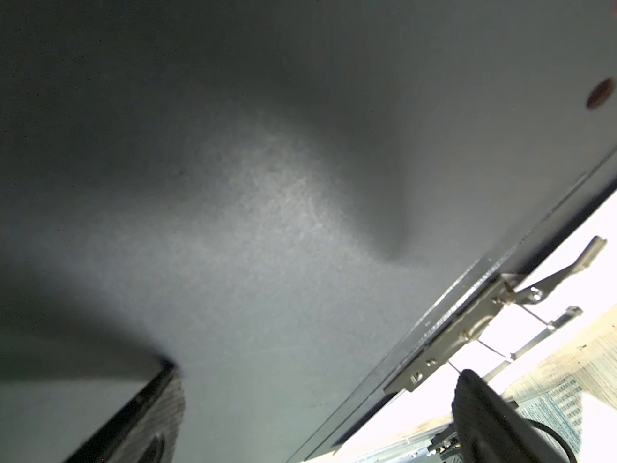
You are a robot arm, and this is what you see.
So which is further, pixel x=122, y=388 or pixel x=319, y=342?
pixel x=319, y=342

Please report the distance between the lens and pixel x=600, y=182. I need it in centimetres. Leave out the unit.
10.0

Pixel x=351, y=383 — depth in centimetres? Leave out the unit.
15.4

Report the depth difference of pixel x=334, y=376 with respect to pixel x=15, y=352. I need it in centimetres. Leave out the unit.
7.1

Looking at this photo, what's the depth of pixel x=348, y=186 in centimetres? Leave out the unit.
6.5

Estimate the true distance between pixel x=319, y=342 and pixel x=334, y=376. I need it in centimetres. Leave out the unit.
3.7

